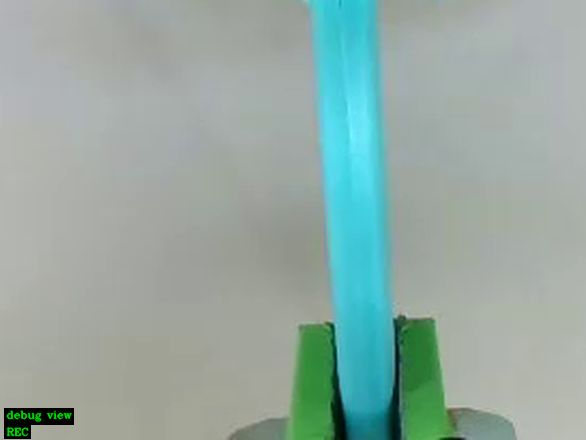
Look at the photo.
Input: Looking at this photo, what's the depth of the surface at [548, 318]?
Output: Approx. 0.36 m
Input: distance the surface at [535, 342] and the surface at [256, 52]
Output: Approx. 0.19 m
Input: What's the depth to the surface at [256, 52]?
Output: Approx. 0.34 m
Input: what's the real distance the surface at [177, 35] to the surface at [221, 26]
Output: Approx. 0.02 m
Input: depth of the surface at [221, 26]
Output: Approx. 0.34 m
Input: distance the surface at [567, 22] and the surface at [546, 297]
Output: Approx. 0.13 m
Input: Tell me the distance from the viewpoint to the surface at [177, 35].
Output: Approx. 0.34 m
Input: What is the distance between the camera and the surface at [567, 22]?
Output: Approx. 0.33 m
